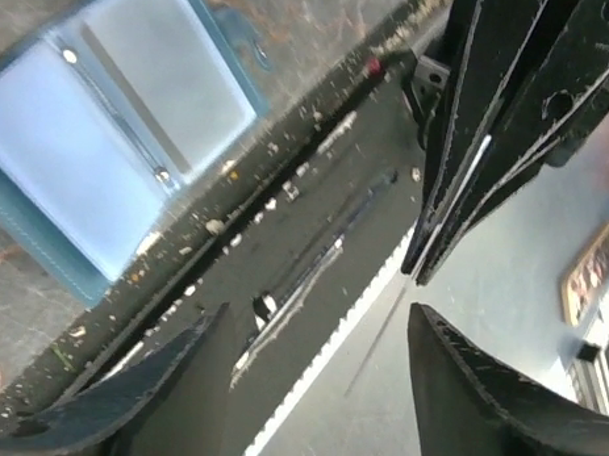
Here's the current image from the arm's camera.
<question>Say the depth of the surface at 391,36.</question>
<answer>~41.6 cm</answer>
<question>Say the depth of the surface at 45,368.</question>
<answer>~29.1 cm</answer>
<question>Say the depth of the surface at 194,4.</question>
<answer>~30.1 cm</answer>
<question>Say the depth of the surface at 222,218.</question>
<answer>~35.0 cm</answer>
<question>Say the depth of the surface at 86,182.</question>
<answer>~25.9 cm</answer>
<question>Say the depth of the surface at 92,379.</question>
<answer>~30.8 cm</answer>
